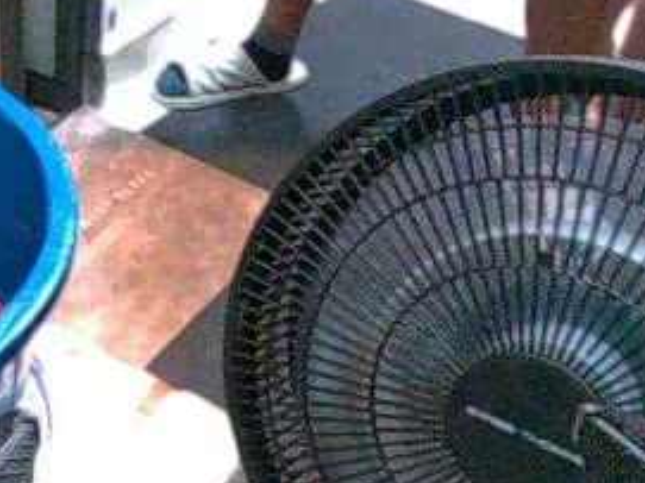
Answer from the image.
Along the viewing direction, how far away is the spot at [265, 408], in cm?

54.8 centimetres.

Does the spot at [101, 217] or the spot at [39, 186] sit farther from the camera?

The spot at [101, 217].

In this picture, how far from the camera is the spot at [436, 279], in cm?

47.7 centimetres.

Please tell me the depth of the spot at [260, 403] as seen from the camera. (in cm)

54.9 centimetres.

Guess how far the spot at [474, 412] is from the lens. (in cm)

48.1 centimetres.

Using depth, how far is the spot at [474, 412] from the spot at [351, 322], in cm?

7.7 centimetres.

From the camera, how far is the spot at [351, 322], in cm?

50.6 centimetres.

